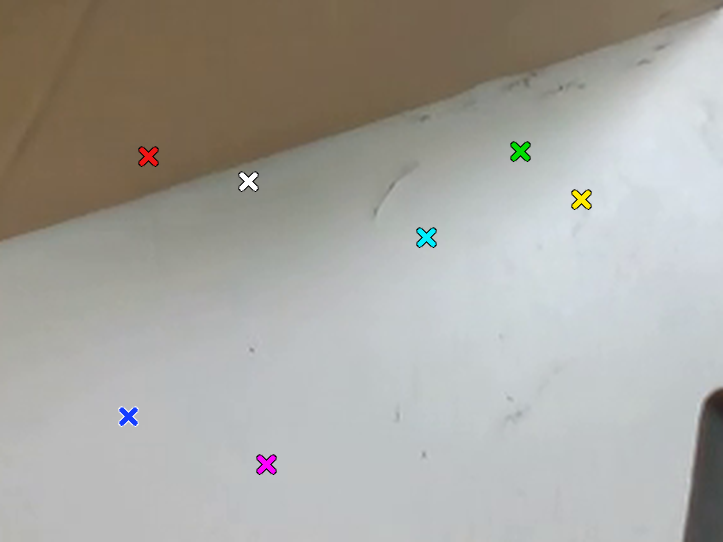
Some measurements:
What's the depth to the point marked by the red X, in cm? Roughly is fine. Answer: About 34 cm.
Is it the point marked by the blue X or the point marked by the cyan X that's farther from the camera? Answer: The point marked by the cyan X.
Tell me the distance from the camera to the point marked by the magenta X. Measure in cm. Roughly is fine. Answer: About 36 cm.
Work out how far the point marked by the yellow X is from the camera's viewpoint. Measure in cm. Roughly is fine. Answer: About 43 cm.
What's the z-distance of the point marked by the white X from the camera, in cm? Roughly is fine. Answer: About 39 cm.
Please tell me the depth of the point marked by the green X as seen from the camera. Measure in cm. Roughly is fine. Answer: About 43 cm.
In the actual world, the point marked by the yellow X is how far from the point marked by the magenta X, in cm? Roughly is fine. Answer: About 13 cm.
